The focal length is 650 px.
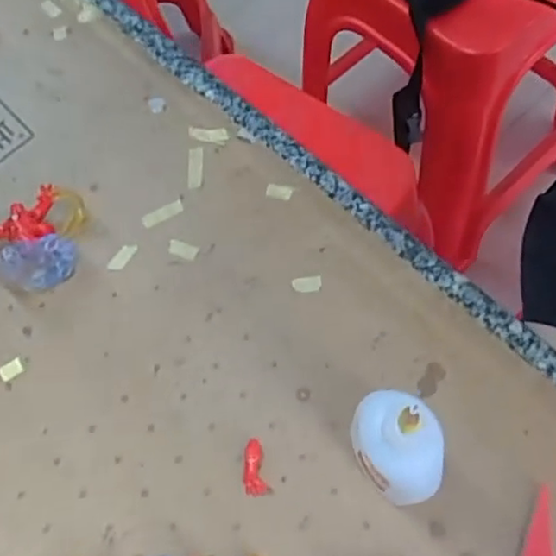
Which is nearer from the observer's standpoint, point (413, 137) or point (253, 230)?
point (253, 230)

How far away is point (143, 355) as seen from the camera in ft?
1.072

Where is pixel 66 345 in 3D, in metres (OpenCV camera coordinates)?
(-0.104, 0.033, 0.337)

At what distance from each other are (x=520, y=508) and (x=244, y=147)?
9.08 inches

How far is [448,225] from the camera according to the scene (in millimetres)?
989

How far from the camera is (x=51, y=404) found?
0.326m

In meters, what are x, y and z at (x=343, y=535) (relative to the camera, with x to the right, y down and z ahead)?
(0.029, 0.111, 0.285)

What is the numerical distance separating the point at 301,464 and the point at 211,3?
123.6cm

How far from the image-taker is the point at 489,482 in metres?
0.282

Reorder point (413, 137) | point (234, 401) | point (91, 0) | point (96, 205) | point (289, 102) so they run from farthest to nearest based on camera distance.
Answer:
point (413, 137), point (289, 102), point (91, 0), point (96, 205), point (234, 401)

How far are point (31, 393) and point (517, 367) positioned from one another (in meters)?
0.234

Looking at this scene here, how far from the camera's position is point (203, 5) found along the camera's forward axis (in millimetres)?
1335

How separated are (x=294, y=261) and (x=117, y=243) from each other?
9.5 cm

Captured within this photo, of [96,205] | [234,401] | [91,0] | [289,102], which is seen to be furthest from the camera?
[289,102]

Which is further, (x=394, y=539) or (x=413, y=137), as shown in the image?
(x=413, y=137)

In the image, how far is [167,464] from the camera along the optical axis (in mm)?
307

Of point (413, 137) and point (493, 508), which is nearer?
point (493, 508)

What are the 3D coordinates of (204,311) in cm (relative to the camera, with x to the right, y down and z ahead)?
(-3.6, 1.6, 33.0)

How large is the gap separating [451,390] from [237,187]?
153 mm

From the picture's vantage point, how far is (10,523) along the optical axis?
309 mm

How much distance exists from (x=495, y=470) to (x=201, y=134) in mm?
234

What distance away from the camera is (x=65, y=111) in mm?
389

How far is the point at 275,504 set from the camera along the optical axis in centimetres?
29.3
